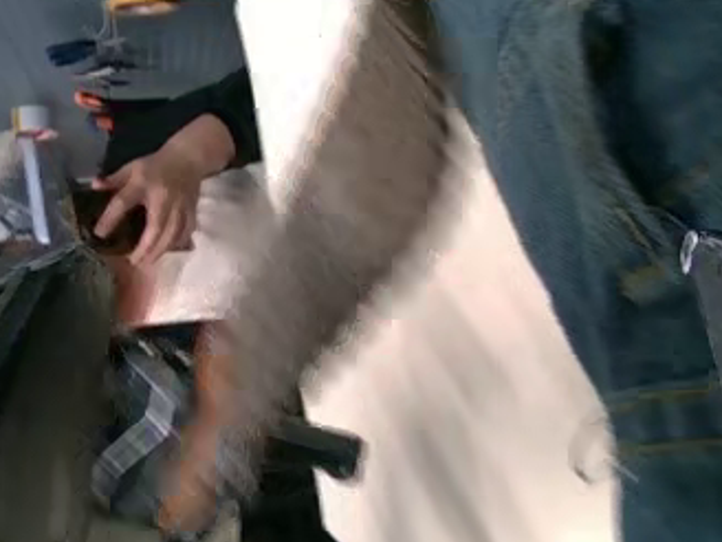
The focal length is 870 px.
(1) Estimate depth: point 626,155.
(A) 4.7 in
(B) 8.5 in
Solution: A
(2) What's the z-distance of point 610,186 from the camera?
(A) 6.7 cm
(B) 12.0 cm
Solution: B
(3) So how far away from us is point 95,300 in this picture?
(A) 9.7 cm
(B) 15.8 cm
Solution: A
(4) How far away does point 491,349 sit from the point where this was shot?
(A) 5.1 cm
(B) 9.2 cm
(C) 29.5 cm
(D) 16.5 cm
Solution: C
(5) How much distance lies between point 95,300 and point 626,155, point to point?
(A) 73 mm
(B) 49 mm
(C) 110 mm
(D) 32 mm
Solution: A
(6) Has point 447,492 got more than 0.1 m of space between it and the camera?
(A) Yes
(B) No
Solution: A
